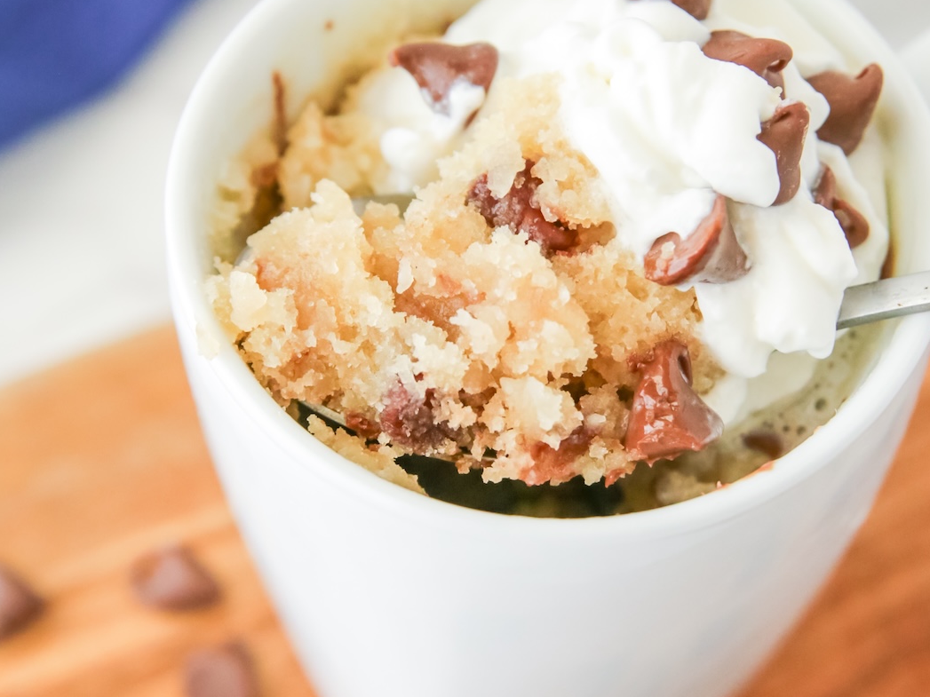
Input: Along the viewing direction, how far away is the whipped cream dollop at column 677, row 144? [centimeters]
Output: 22.5 cm
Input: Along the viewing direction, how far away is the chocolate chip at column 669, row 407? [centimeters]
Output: 22.0 cm
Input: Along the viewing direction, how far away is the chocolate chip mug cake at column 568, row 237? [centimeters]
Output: 22.7 cm
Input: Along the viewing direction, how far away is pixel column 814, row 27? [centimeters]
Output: 25.1 cm
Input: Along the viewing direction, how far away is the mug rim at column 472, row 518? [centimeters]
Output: 21.0 cm
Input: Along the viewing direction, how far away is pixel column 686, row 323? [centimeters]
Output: 22.8 cm
